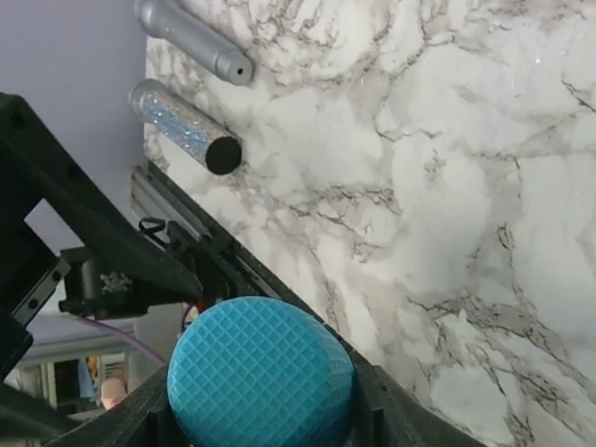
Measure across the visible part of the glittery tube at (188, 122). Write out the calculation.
Physical size: about 4.0 cm
Edges: (174, 142), (198, 110)
Apparent size = sqrt((198 - 174)^2 + (142 - 110)^2) = 40 px
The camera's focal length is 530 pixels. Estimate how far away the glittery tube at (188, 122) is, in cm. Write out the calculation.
Depth = focal length * physical size / apparent size = 530 * 4.0 / 40 = 53.0 cm
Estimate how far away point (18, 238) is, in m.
0.274
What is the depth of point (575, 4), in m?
0.219
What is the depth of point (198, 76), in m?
0.564
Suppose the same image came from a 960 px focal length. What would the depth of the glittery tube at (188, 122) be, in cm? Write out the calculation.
Depth = focal length * physical size / apparent size = 960 * 4.0 / 40 = 96.0 cm
